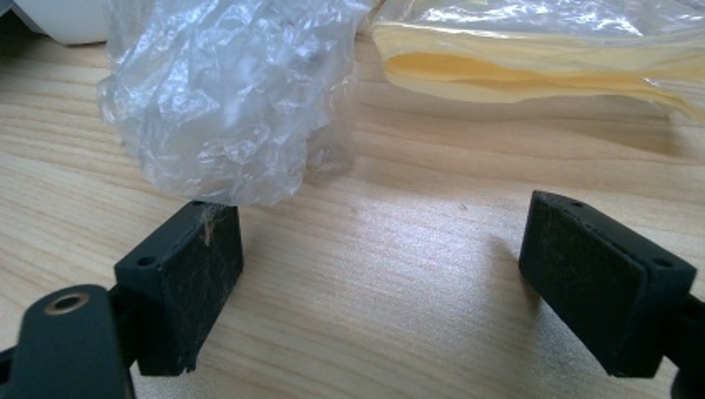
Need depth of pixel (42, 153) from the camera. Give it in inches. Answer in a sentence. The depth is 4.7 inches.
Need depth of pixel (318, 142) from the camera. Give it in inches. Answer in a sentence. The depth is 4.7 inches.
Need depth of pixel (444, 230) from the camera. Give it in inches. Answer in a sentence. The depth is 4.2 inches.
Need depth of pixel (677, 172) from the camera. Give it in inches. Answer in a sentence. The depth is 4.5 inches.
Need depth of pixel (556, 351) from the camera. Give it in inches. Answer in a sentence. The depth is 3.6 inches.
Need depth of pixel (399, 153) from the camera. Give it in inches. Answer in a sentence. The depth is 4.6 inches.
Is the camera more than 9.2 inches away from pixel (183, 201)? No.
